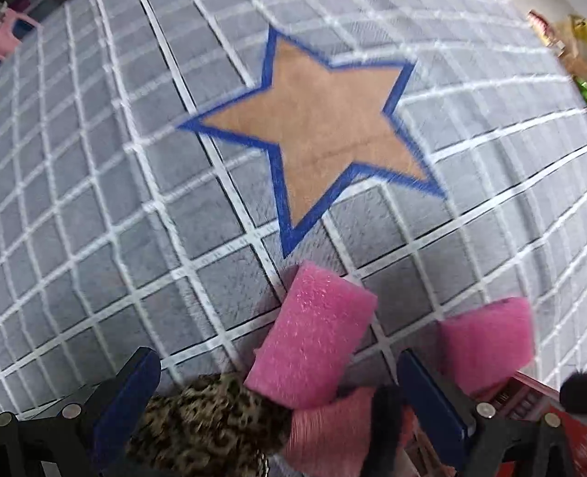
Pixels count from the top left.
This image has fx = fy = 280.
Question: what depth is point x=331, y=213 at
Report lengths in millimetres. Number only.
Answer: 152

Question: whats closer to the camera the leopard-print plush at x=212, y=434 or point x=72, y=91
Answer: leopard-print plush at x=212, y=434

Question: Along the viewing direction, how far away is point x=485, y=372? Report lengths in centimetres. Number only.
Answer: 12.3

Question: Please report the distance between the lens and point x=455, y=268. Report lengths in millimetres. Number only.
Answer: 150

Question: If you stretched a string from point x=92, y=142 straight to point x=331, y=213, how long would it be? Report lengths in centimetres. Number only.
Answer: 17.0

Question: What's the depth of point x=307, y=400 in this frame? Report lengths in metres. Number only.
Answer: 0.120

